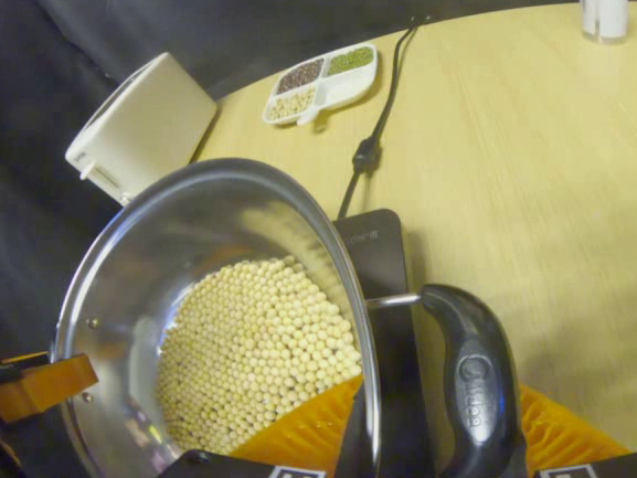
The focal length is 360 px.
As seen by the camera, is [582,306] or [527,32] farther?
[527,32]

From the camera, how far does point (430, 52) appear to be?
1.225ft

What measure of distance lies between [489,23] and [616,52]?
0.196 m

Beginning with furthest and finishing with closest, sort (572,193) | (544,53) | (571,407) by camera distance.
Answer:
(544,53) > (572,193) > (571,407)

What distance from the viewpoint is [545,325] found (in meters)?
0.160

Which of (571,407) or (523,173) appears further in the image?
(523,173)

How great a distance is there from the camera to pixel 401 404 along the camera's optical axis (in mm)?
142

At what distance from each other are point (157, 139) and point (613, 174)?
0.499 metres

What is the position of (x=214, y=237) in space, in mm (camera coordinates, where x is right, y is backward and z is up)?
(-70, -230, 1)

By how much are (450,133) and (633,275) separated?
0.198 meters

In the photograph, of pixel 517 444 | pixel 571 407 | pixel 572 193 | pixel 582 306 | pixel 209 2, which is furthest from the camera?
pixel 209 2

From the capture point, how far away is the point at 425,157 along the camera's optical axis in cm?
27.3

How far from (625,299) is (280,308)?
0.201m

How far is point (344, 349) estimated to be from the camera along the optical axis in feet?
0.547

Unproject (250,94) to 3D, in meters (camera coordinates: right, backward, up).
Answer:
(-0.126, -0.527, 0.258)

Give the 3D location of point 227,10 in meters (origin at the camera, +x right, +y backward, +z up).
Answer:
(-0.197, -0.481, 0.433)

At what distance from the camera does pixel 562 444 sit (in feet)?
0.216

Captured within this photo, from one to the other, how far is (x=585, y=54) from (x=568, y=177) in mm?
221

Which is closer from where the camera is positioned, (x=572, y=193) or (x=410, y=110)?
(x=572, y=193)

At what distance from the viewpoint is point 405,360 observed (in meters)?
0.152

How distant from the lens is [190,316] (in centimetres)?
24.1

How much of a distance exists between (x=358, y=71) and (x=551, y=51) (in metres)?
0.229

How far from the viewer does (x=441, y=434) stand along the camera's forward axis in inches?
5.21
